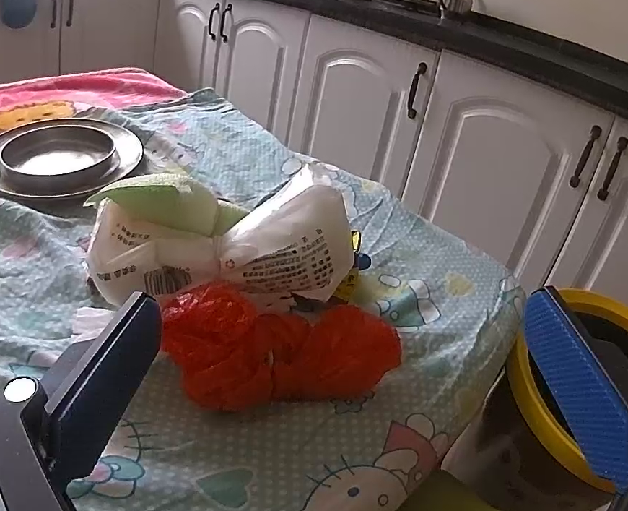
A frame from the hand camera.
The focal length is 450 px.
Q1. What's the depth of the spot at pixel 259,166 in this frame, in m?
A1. approximately 0.515m

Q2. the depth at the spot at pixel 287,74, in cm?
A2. approximately 115.5cm

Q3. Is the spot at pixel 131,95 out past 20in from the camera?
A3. yes

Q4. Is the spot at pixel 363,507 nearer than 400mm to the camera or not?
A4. yes

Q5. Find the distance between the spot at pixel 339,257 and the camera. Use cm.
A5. approximately 26.5cm

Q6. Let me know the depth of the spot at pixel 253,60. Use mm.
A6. approximately 1234mm

